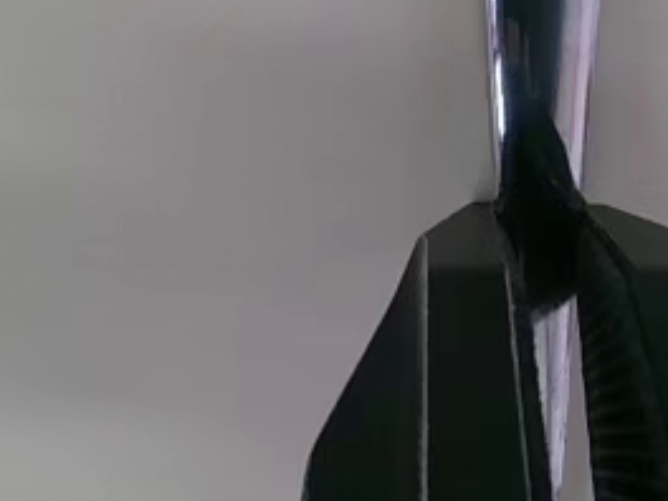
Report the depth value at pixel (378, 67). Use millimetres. 100mm
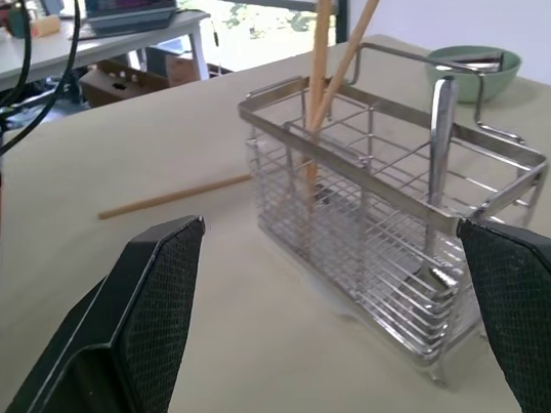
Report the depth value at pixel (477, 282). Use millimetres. 93mm
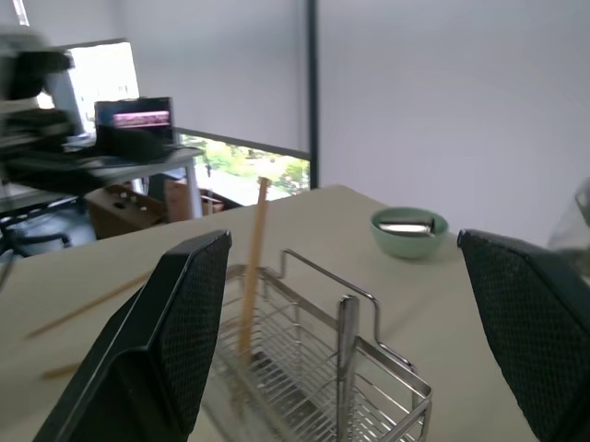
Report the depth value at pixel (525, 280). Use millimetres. 72mm
